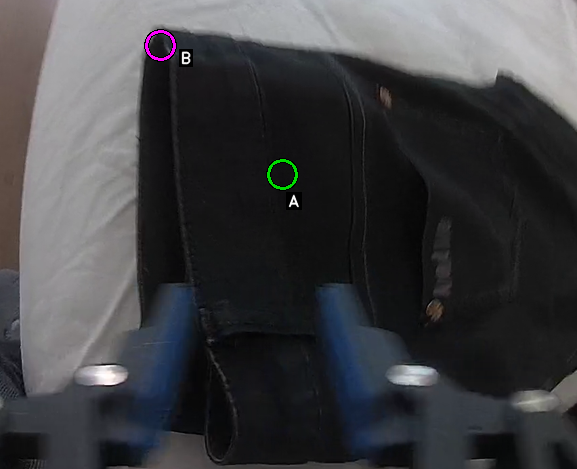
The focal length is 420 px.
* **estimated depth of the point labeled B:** 0.16 m
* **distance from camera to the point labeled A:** 0.16 m
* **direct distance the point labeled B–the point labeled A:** 0.08 m
